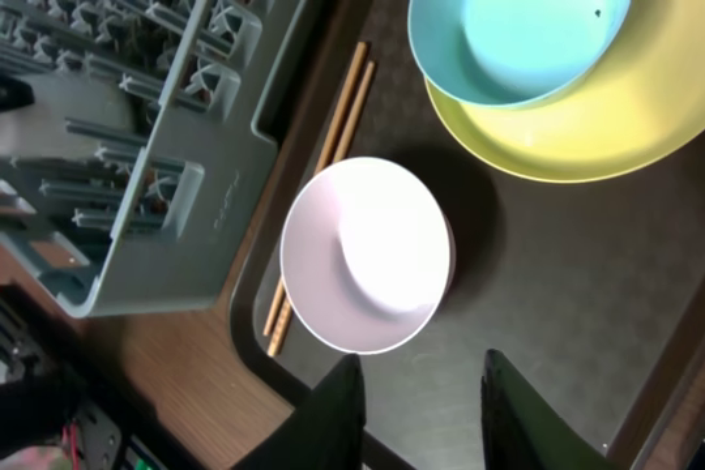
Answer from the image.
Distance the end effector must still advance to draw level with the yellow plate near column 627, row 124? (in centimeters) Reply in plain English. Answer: Moving straight along its axis, the tool tip reaches the level of the yellow plate near column 627, row 124 after 17.1 cm.
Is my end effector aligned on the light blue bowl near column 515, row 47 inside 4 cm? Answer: No
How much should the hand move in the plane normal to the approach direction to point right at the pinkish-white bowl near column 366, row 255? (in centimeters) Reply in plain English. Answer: The sideways and vertical offset from the gripper's axis to the pinkish-white bowl near column 366, row 255 is 3.6 cm to the left and 7.0 cm down.
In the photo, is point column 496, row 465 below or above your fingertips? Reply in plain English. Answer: In the photo, point column 496, row 465 is below the fingertips.
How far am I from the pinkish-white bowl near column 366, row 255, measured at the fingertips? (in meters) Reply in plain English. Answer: From the end effector fingertips to the pinkish-white bowl near column 366, row 255 it is 0.214 m.
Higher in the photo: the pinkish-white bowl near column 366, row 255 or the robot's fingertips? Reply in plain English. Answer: In the photo, the pinkish-white bowl near column 366, row 255 appears higher than the robot's fingertips.
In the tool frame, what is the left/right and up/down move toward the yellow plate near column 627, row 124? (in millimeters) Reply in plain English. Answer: To line the gripper up with the yellow plate near column 627, row 124 in its own frame, it should move 119 mm to the right and 28 mm up.
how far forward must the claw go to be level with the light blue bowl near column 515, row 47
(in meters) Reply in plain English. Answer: Along the gripper's pointing direction, the light blue bowl near column 515, row 47 lies ahead of the fingertips by 0.219 m.
